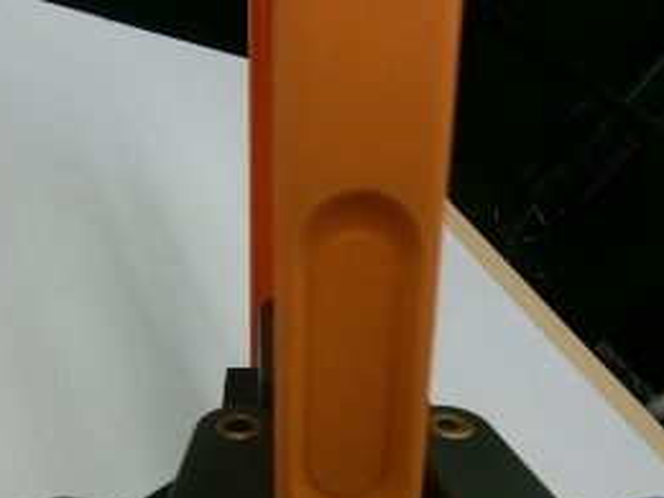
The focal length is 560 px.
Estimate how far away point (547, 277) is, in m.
1.91
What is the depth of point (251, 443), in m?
0.08
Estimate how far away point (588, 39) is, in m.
1.39
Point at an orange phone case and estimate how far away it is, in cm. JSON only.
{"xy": [363, 52], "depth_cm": 4.3}
